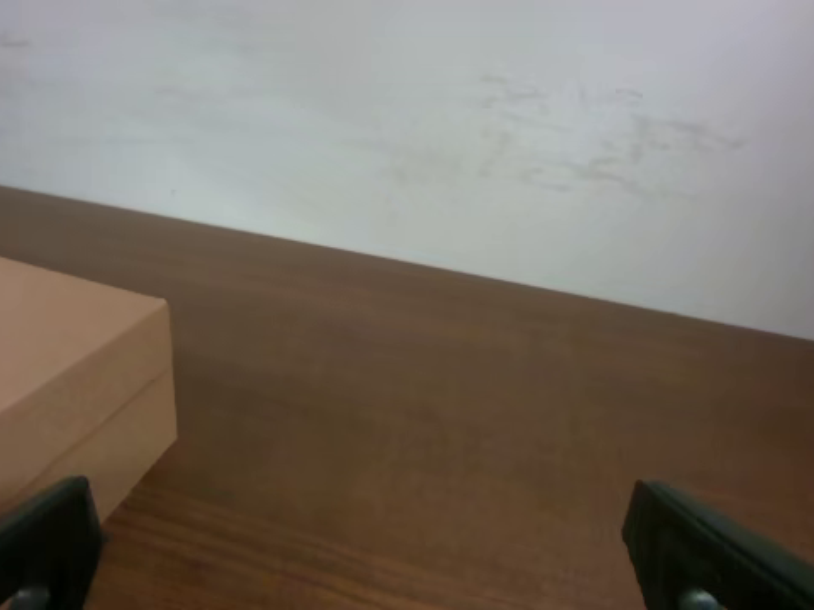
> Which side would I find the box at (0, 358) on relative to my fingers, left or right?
left
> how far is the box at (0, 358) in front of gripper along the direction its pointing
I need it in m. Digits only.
0.128
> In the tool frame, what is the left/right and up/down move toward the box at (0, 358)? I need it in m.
0.156 left and 0.046 down
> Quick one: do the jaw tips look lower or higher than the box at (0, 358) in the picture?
lower
